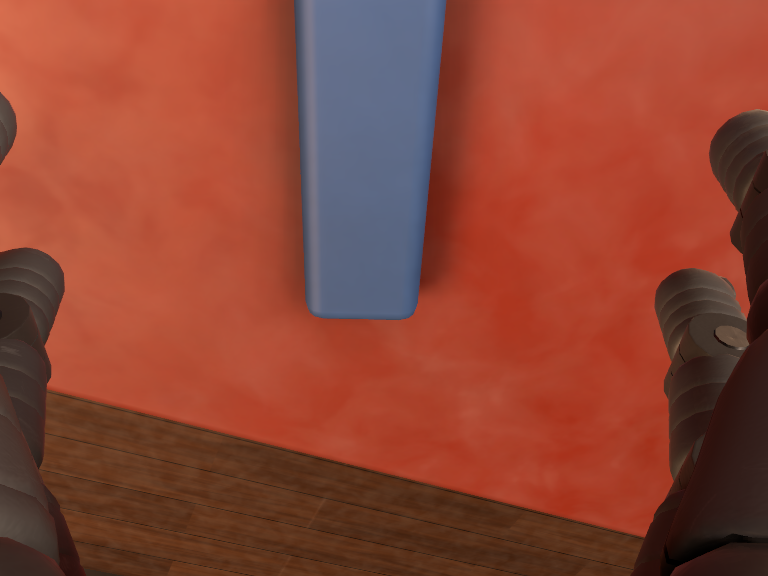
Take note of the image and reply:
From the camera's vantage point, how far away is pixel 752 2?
22.8 centimetres

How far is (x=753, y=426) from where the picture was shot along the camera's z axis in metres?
0.058

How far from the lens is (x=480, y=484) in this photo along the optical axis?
0.392 metres

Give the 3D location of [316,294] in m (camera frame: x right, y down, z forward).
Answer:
(-0.029, 0.003, 0.276)

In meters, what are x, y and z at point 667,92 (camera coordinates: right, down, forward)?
(0.108, -0.075, 0.247)

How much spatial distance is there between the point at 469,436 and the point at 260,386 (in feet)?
0.395

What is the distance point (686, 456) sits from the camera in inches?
4.22

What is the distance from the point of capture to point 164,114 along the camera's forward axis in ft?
0.817

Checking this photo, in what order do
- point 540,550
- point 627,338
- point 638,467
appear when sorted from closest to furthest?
point 627,338 → point 638,467 → point 540,550

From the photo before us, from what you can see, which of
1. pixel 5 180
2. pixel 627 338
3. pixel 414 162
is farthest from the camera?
pixel 627 338

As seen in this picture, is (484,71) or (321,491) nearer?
(484,71)

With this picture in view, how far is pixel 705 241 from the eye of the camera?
0.289 meters

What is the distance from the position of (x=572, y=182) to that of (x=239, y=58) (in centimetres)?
14.1

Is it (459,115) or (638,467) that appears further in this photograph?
(638,467)

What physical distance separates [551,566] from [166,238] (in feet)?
6.096

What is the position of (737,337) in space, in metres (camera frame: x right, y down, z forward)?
(0.068, 0.009, 0.124)

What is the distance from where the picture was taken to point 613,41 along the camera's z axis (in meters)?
0.236

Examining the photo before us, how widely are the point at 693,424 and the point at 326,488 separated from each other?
158.9 cm

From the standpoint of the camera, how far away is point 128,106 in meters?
0.247

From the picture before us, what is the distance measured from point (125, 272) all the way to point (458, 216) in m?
0.152

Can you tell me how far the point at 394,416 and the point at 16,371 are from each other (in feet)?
0.850

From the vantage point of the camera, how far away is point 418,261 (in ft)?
0.884

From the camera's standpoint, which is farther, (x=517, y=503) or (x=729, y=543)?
(x=517, y=503)
